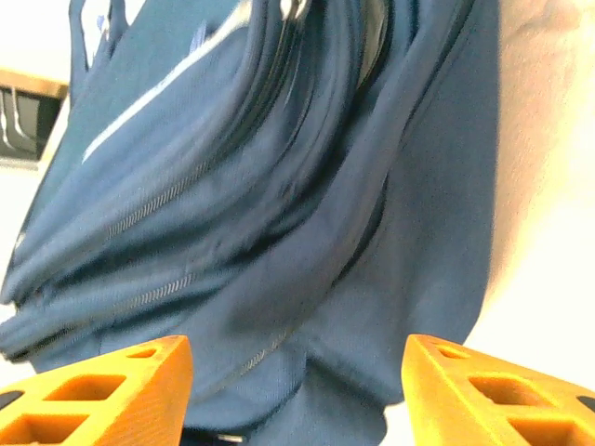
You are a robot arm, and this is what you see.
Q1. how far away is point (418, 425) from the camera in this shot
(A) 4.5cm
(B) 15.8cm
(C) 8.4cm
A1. C

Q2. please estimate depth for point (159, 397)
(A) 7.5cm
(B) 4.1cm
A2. A

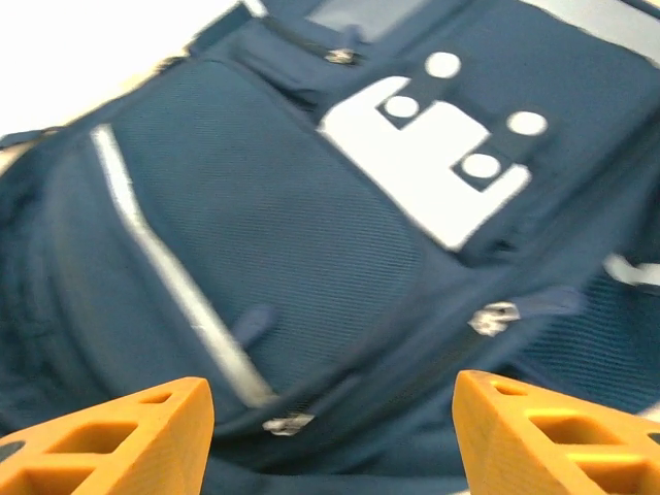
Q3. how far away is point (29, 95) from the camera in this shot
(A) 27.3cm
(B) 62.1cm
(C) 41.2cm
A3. C

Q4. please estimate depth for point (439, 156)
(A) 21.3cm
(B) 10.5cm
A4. A

